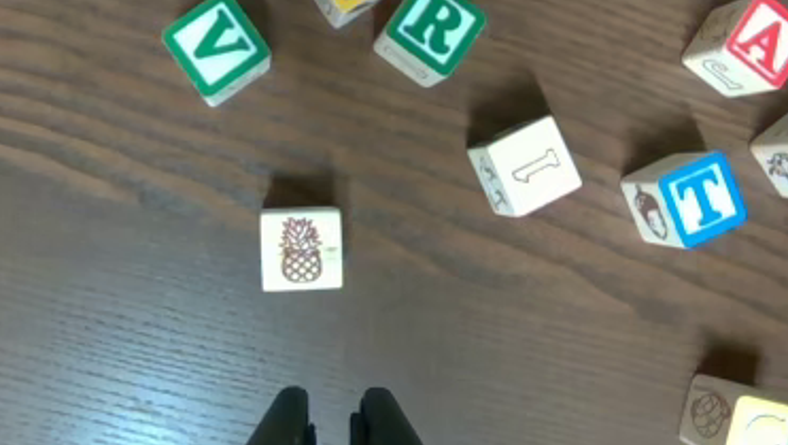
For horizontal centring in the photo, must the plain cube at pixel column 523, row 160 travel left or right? left
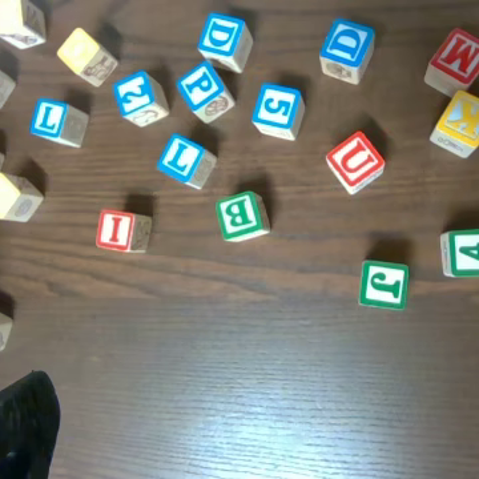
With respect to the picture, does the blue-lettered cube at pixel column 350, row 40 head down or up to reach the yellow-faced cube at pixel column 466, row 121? down
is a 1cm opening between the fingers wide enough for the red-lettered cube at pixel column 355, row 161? no
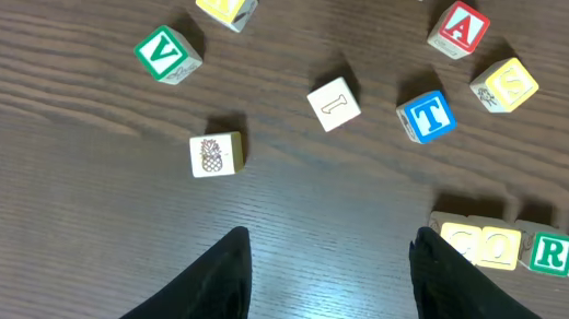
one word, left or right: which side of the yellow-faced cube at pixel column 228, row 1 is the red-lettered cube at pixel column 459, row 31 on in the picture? right
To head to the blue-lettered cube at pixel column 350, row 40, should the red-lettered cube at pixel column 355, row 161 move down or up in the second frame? up
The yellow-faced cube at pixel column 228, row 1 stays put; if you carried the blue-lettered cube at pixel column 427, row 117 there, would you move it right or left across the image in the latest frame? left
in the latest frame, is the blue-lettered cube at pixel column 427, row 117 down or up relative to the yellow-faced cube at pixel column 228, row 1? down
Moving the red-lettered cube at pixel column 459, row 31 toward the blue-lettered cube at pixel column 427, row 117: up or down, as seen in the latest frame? down
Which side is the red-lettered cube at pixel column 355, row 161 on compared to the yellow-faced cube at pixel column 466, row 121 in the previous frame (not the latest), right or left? left
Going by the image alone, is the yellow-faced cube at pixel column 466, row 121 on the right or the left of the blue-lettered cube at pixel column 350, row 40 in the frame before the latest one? right
